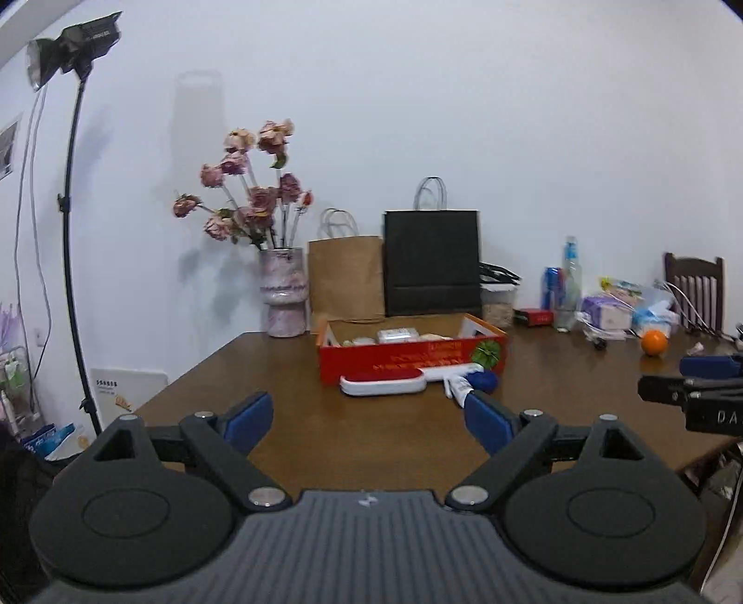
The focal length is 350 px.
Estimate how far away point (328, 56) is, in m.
0.89
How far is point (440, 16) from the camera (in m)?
0.86
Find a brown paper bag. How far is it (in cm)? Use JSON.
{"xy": [347, 286], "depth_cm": 94.6}
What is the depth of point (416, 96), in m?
0.91
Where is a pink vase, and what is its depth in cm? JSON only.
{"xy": [284, 290], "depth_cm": 89.5}
